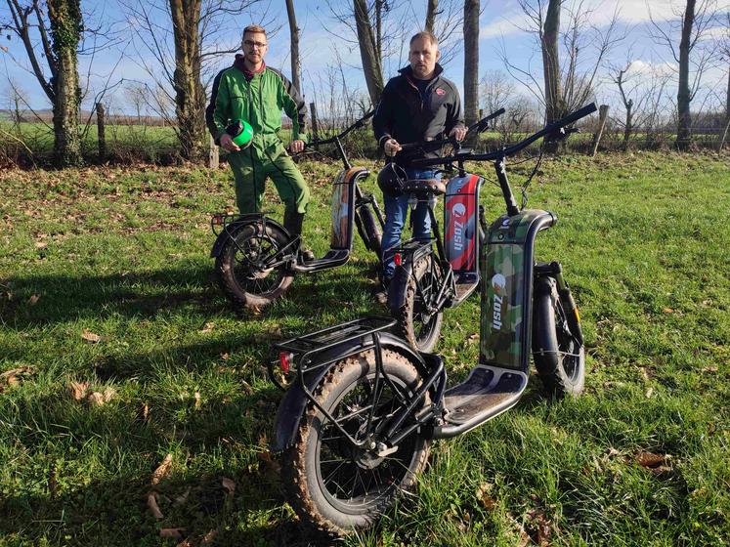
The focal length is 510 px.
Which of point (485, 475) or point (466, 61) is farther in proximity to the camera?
point (466, 61)

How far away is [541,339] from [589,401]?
19.3 inches

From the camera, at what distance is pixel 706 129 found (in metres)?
17.4

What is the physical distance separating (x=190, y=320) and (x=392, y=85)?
2.62 m

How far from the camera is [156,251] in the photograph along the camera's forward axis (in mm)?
6184

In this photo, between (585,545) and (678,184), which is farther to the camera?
(678,184)

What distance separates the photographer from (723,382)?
3193 mm

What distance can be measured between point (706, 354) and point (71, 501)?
397cm

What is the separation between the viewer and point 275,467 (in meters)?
2.46

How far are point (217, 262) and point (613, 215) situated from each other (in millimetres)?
6322

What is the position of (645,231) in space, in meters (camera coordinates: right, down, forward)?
(3.81, -0.56, 6.97)

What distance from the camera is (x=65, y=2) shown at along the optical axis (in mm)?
11930

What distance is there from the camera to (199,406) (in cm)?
294

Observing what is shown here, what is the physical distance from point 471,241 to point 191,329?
2325 mm

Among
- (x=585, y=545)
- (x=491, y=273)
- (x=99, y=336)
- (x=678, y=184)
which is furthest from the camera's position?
(x=678, y=184)

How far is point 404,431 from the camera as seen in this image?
203cm

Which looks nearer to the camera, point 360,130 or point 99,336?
point 99,336

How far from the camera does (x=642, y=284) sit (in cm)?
505

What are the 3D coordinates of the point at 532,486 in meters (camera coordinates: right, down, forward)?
(0.74, 0.95, 2.29)

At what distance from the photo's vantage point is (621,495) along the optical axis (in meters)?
2.20

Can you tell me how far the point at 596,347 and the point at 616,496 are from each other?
1.75 metres

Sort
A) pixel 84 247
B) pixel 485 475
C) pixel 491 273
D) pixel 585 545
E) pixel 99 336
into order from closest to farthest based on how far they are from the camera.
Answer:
pixel 585 545, pixel 485 475, pixel 491 273, pixel 99 336, pixel 84 247

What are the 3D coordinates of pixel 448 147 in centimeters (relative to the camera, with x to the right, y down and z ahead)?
(123, -186, 759)
